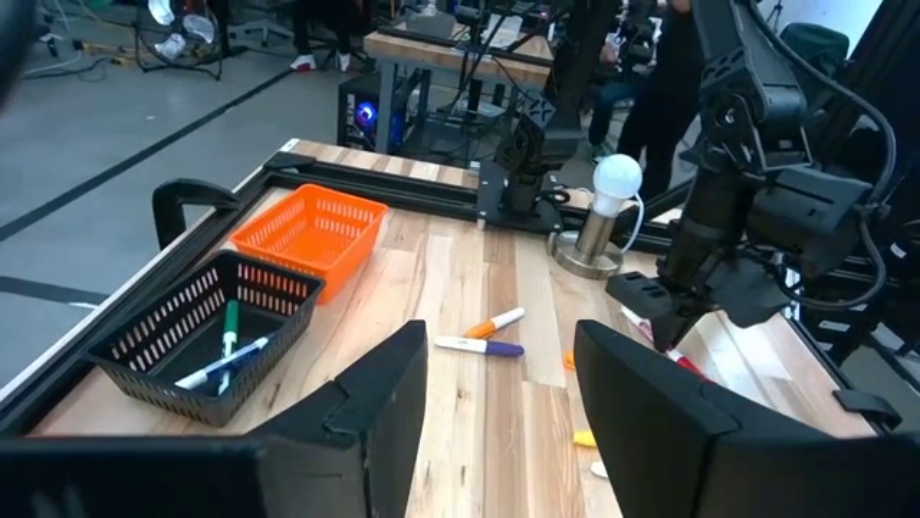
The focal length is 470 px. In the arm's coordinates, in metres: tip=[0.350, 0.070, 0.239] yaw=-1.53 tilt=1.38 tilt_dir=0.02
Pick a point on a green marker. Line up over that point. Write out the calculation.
Green marker: at (232, 317)
Going straight down, the gripper lands: below the image
Error right in the image ≈ -0.207 m
Error up in the image ≈ 0.262 m
Image right, in the arm's axes = (cos(yaw), sin(yaw)) = (cos(-1.53), sin(-1.53)) = (0.041, -0.999)
Image up, in the arm's axes = (-sin(yaw), cos(yaw)) = (0.999, 0.041)
Move = error right · image right + error up · image up = -0.207 · (0.041, -0.999) + 0.262 · (0.999, 0.041) = (0.253, 0.218) m
Goal = tip + move = (0.350, 0.070) + (0.253, 0.218) = (0.603, 0.288) m
Distance to move = √(0.253² + 0.218²) = 0.334 m
Lined up to begin with (within 0.02 m)? 0.334 ≥ 0.02, so no
